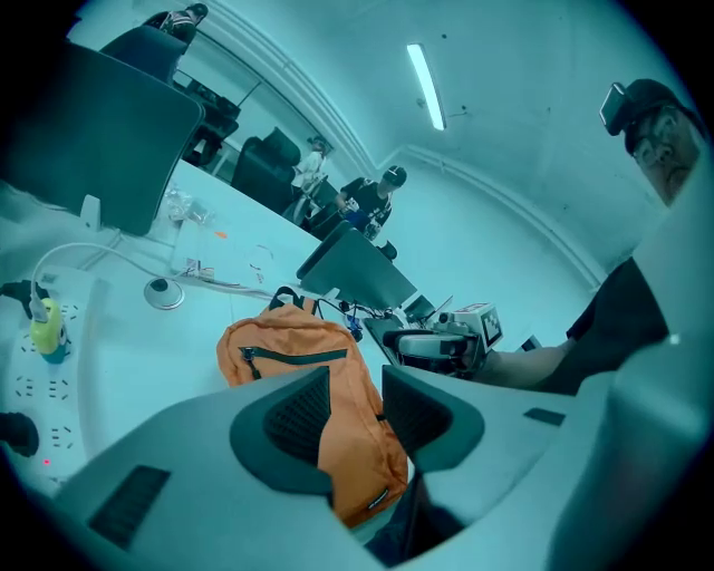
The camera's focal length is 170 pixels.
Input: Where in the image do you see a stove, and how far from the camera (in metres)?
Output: This photo doesn't show any stove.
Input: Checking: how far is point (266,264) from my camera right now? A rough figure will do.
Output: It's roughly 0.4 m from the lens.
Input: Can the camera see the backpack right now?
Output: Yep.
